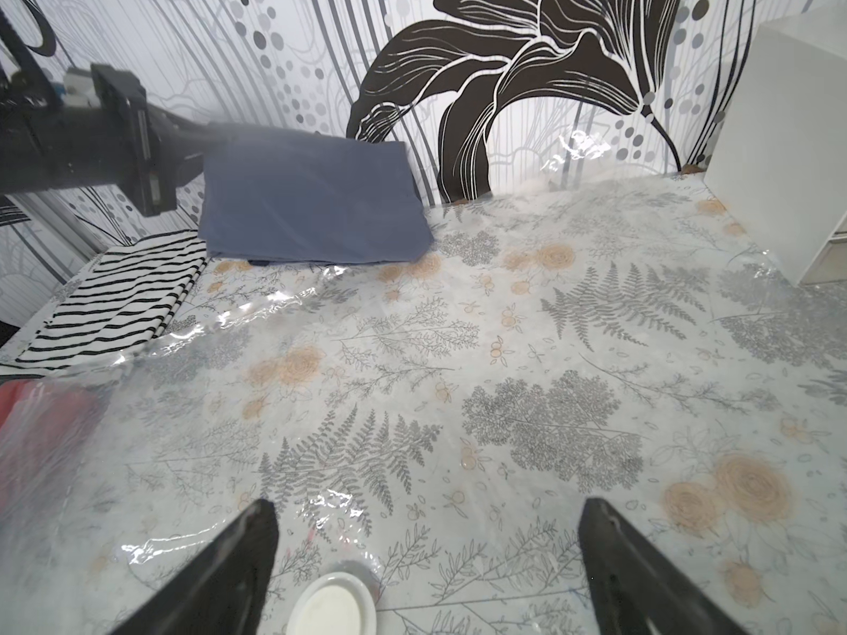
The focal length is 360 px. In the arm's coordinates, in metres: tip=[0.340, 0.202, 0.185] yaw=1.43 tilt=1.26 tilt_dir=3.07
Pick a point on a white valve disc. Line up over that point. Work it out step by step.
White valve disc: at (333, 604)
Where the gripper would land: (494, 620)
Offset right in the image ≈ -0.099 m
Offset up in the image ≈ 0.009 m
Image right, in the arm's axes = (cos(yaw), sin(yaw)) = (cos(1.43), sin(1.43)) = (0.140, 0.990)
Image up, in the arm's axes = (-sin(yaw), cos(yaw)) = (-0.990, 0.140)
Move = offset right * image right + offset up * image up = -0.099 * (0.140, 0.990) + 0.009 * (-0.990, 0.140) = (-0.023, -0.097) m
Goal = tip + move = (0.340, 0.202) + (-0.023, -0.097) = (0.317, 0.105) m
Distance to move = sqrt((-0.023)^2 + (-0.097)^2) = 0.100 m
Lined up already (within 0.02 m)? 0.100 >= 0.02, so no
